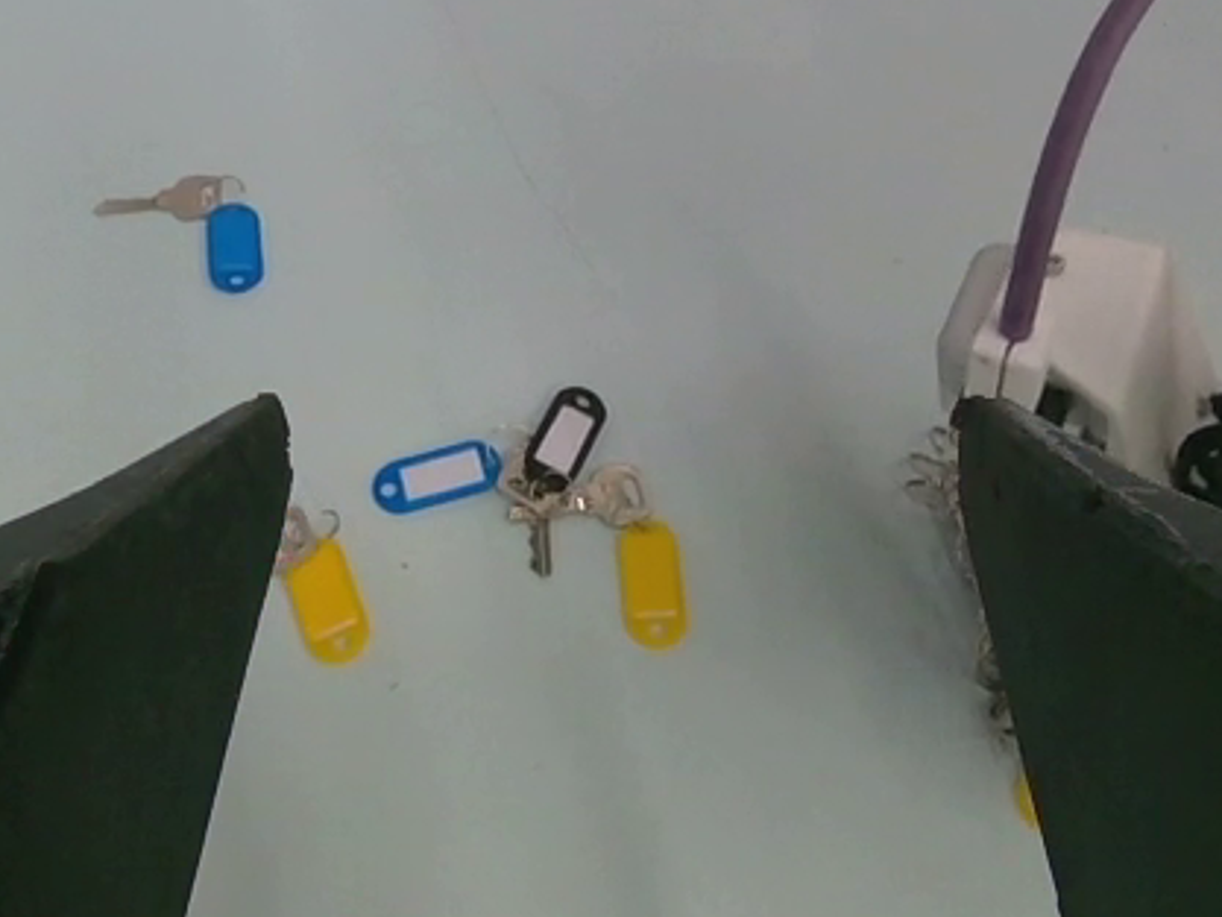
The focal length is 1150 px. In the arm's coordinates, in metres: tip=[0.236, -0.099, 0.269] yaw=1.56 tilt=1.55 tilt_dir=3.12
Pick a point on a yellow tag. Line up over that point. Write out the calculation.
Yellow tag: at (643, 546)
Spot straight below the gripper: (559, 866)
Offset right in the image ≈ 0.028 m
Offset up in the image ≈ 0.107 m
Image right, in the arm's axes = (cos(yaw), sin(yaw)) = (cos(1.56), sin(1.56)) = (0.011, 1.000)
Image up, in the arm's axes = (-sin(yaw), cos(yaw)) = (-1.000, 0.011)
Move = offset right * image right + offset up * image up = 0.028 * (0.011, 1.000) + 0.107 * (-1.000, 0.011) = (-0.107, 0.029) m
Goal = tip + move = (0.236, -0.099) + (-0.107, 0.029) = (0.129, -0.070) m
Length of the move = sqrt((-0.107)^2 + 0.029^2) = 0.111 m
Lined up already (within 0.02 m)? 0.111 >= 0.02, so no
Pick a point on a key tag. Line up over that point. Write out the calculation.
Key tag: at (312, 566)
Spot straight below the gripper: (559, 866)
Offset right in the image ≈ -0.090 m
Offset up in the image ≈ 0.095 m
Image right, in the arm's axes = (cos(yaw), sin(yaw)) = (cos(1.56), sin(1.56)) = (0.011, 1.000)
Image up, in the arm's axes = (-sin(yaw), cos(yaw)) = (-1.000, 0.011)
Move = offset right * image right + offset up * image up = -0.090 * (0.011, 1.000) + 0.095 * (-1.000, 0.011) = (-0.096, -0.089) m
Goal = tip + move = (0.236, -0.099) + (-0.096, -0.089) = (0.140, -0.188) m
Length of the move = sqrt((-0.096)^2 + (-0.089)^2) = 0.131 m
Lined up already (within 0.02 m)? 0.131 >= 0.02, so no
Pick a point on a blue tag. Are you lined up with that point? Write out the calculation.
Blue tag: at (232, 229)
Spot straight below the gripper: (559, 866)
Offset right in the image ≈ -0.147 m
Offset up in the image ≈ 0.245 m
Image right, in the arm's axes = (cos(yaw), sin(yaw)) = (cos(1.56), sin(1.56)) = (0.011, 1.000)
Image up, in the arm's axes = (-sin(yaw), cos(yaw)) = (-1.000, 0.011)
Move = offset right * image right + offset up * image up = -0.147 * (0.011, 1.000) + 0.245 * (-1.000, 0.011) = (-0.247, -0.144) m
Goal = tip + move = (0.236, -0.099) + (-0.247, -0.144) = (-0.011, -0.243) m
Length of the move = sqrt((-0.247)^2 + (-0.144)^2) = 0.286 m
Lined up (within 0.02 m)? 0.286 >= 0.02, so no
